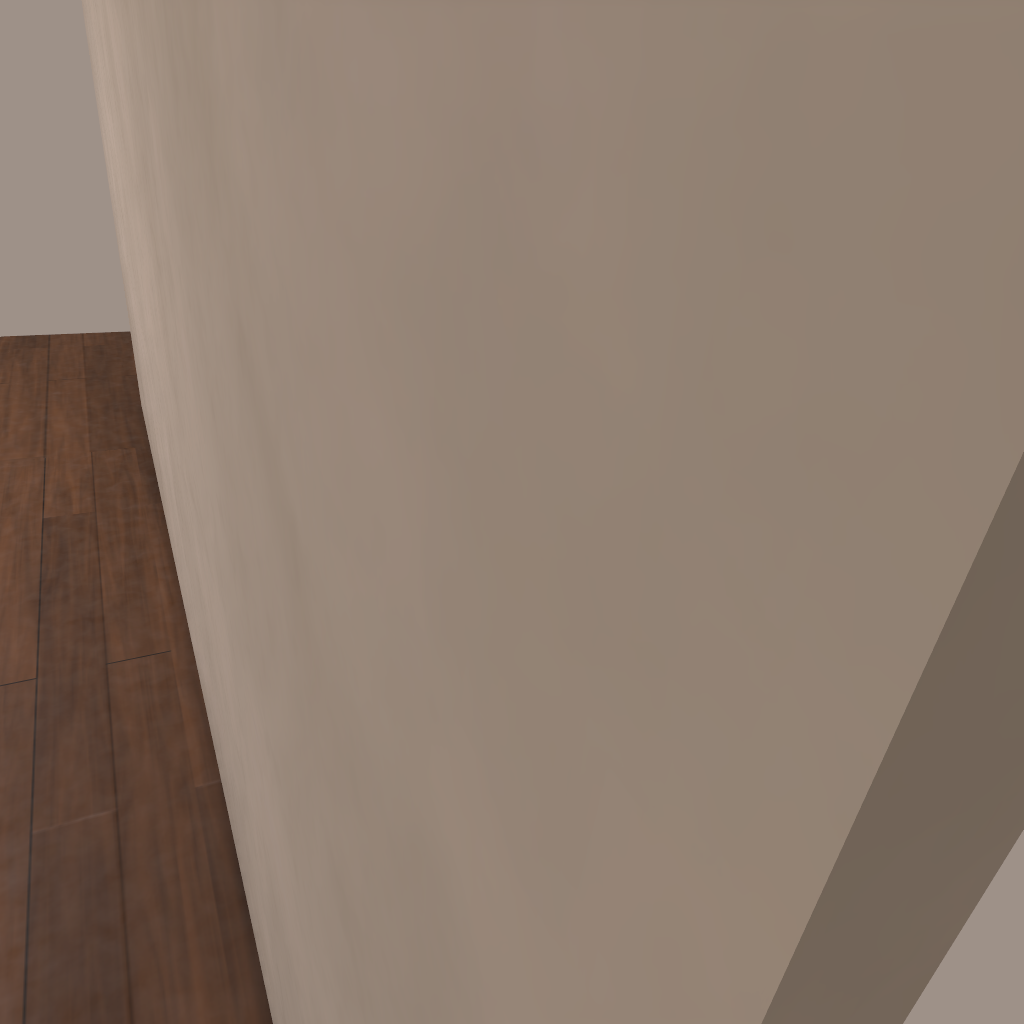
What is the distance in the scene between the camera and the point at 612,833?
0.143 m

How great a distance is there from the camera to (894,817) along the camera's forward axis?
0.315ft

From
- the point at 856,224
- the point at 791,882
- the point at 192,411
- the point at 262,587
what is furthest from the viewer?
the point at 192,411

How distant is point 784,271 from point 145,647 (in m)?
2.045

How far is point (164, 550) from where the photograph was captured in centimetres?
224.4

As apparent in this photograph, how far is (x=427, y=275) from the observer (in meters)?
0.185

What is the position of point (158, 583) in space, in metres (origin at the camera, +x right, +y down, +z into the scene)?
(-0.961, 0.194, 2.105)

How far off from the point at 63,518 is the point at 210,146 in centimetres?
222.8

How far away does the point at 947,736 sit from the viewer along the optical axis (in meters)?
0.091

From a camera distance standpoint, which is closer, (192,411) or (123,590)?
(192,411)

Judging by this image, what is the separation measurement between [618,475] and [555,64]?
6.6cm

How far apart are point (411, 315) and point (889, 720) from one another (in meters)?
0.151

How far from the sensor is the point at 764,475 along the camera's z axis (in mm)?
96

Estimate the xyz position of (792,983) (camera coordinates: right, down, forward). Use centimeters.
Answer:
(4.0, 6.7, 10.9)

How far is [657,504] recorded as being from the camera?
0.116 m

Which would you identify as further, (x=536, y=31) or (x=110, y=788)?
(x=110, y=788)

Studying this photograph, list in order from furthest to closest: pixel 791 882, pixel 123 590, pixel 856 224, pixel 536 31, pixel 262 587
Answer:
1. pixel 123 590
2. pixel 262 587
3. pixel 536 31
4. pixel 791 882
5. pixel 856 224

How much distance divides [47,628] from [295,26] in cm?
201.6

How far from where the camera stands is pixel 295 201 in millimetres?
293

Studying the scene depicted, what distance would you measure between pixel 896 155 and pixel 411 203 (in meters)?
0.135

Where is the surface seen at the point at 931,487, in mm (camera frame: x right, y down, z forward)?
(41, -2, 76)

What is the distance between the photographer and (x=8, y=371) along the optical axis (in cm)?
329.0

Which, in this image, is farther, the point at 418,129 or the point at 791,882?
the point at 418,129
